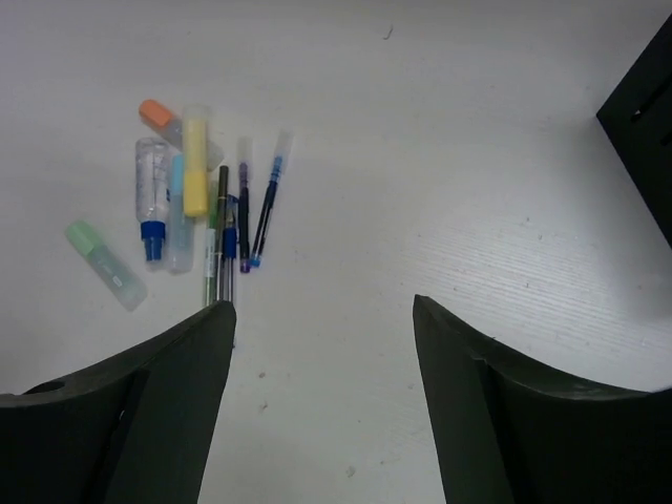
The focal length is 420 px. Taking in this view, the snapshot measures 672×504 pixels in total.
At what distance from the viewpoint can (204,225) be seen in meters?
0.411

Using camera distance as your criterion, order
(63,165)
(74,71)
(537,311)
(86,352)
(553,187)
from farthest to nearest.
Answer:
(74,71) → (63,165) → (86,352) → (553,187) → (537,311)

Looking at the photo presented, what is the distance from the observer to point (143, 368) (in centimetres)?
8.5

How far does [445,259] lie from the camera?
365 mm

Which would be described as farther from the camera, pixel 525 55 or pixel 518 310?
pixel 525 55

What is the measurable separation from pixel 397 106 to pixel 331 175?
3.80 inches

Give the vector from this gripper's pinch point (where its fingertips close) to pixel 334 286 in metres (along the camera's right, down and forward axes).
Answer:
(0.002, 0.009, 0.225)

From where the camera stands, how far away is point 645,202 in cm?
35.0

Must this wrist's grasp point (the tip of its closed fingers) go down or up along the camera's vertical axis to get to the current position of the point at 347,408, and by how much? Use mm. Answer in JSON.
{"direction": "down", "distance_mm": 109}

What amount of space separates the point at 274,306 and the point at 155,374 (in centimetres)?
29.5

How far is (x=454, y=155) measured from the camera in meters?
0.388

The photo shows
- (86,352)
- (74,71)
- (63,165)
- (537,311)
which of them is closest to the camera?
(537,311)

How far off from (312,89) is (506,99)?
0.193 m

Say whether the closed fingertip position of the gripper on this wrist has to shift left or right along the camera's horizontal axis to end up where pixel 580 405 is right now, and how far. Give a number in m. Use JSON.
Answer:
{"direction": "right", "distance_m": 0.033}

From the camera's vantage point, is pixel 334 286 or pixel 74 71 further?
pixel 74 71

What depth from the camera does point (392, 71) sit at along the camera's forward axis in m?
0.421

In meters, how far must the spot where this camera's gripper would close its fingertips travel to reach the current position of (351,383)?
0.221

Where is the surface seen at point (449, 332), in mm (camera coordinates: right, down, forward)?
(29, 20, 106)

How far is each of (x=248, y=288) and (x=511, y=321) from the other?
23.3 centimetres

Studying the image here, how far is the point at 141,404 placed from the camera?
7.9 cm

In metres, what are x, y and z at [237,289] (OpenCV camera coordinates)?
(-0.093, 0.032, 0.387)

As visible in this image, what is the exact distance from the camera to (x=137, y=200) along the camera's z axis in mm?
426

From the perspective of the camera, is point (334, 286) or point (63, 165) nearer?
point (334, 286)

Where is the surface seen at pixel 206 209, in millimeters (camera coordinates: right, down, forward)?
(-126, -44, 397)

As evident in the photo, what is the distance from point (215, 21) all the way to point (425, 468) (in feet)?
1.672

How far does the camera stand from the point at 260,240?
0.392 m

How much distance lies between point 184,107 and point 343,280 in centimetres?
26.4
